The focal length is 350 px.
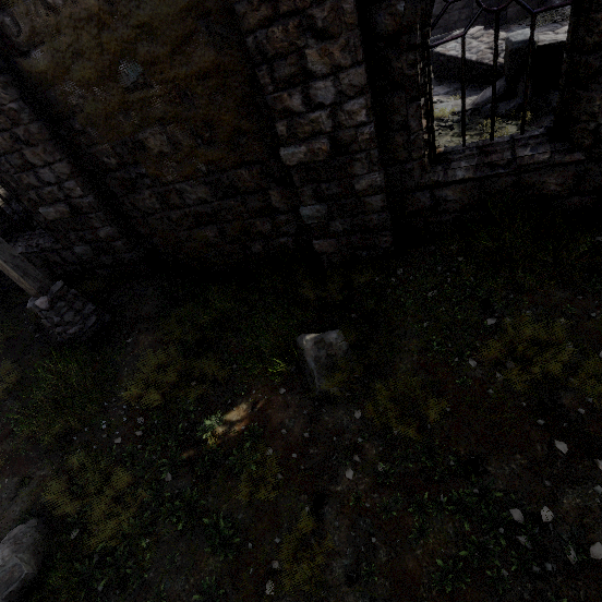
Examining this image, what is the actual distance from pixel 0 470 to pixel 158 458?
9.33 feet

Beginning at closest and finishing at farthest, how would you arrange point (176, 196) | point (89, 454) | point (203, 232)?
point (89, 454)
point (176, 196)
point (203, 232)

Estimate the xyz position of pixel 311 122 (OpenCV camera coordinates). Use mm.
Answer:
(141, -2380, 4640)

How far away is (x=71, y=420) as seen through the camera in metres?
5.47

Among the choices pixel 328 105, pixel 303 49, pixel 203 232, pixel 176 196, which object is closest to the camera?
pixel 303 49

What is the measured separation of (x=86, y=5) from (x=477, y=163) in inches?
221

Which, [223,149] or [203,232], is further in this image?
[203,232]

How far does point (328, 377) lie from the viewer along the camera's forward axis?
4.95 meters

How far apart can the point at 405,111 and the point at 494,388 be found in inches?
143

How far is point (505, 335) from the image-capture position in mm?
4095

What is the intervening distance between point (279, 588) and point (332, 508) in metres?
0.91

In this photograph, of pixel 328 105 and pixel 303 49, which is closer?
pixel 303 49

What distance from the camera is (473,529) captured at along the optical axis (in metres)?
3.47

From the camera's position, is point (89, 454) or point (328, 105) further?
point (89, 454)

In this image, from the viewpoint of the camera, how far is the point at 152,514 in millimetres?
4415

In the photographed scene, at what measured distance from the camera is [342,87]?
425cm

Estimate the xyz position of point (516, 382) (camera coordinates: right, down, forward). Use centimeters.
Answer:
(229, 86, 371)

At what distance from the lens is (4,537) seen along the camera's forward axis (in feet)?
15.5

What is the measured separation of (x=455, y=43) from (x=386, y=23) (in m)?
8.84

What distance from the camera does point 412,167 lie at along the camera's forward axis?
16.6 ft

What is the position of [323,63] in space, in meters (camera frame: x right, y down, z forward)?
(0.27, -2.82, 4.12)

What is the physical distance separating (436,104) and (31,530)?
12.4 m

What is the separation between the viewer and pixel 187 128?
215 inches
